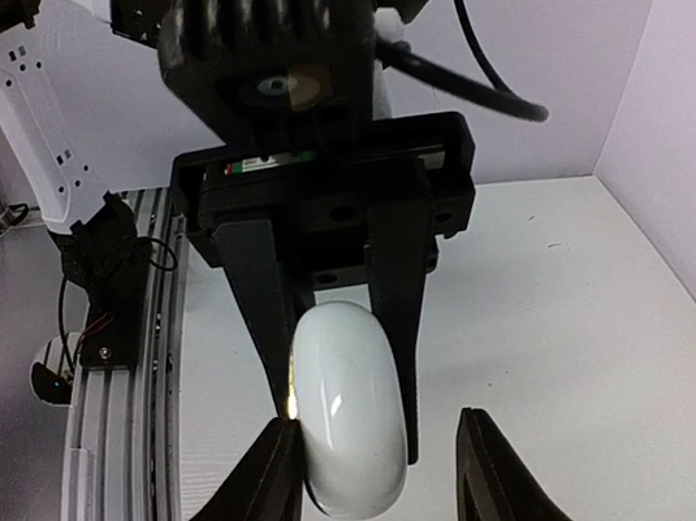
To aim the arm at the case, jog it 0.2 in left and 0.4 in up.
